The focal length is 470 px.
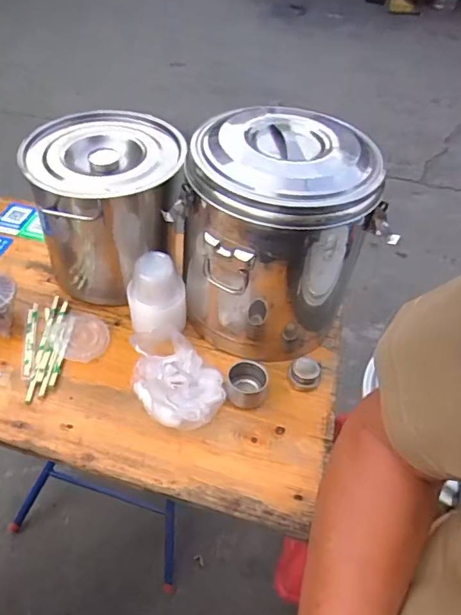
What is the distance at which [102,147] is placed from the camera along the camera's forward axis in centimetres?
90.9

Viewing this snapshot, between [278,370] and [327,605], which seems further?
[278,370]

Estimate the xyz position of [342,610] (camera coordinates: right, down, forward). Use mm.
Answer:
(78, 217, 369)

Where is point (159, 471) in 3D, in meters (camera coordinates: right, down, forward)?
(-0.118, 0.263, 0.780)

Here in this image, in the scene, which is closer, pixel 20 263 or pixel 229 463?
pixel 229 463

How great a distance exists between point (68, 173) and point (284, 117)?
0.400m

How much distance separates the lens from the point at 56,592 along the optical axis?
4.281 feet

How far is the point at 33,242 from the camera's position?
1116 millimetres

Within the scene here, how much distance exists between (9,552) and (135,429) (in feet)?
2.713

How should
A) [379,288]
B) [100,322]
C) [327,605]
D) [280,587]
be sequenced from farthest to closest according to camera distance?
[379,288]
[280,587]
[100,322]
[327,605]

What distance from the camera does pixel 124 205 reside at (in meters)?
0.917

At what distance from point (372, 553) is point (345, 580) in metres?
0.029

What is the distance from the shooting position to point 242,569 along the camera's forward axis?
1.377 meters

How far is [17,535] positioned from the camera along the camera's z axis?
135.1 centimetres

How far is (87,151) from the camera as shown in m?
0.896

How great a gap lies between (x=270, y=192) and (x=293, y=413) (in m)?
0.409

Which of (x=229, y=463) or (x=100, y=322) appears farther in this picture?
(x=100, y=322)

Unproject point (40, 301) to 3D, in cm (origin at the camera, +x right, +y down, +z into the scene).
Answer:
(-41.6, -1.5, 99.7)

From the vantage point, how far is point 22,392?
2.777ft

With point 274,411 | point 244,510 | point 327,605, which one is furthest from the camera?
point 274,411

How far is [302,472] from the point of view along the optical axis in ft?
2.638

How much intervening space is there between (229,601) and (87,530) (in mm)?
438

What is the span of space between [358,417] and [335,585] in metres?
0.129
